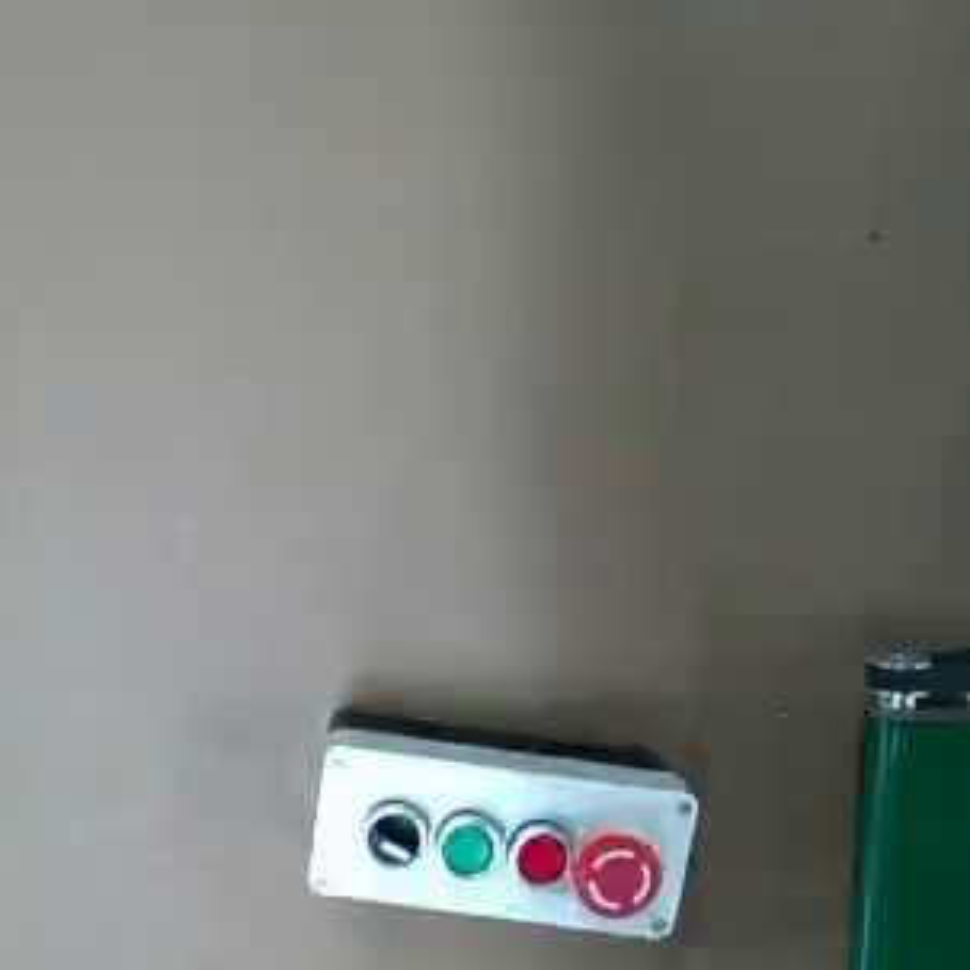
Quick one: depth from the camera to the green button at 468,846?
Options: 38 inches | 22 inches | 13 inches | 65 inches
22 inches
